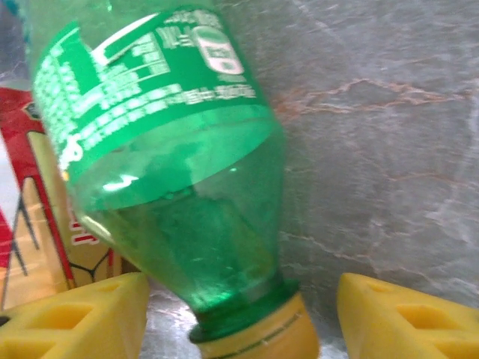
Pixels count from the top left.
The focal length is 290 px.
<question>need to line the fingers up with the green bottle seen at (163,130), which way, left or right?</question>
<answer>Left</answer>
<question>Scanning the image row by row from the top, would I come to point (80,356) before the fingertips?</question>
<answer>No</answer>
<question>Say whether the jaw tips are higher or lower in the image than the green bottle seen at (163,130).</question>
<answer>Lower</answer>
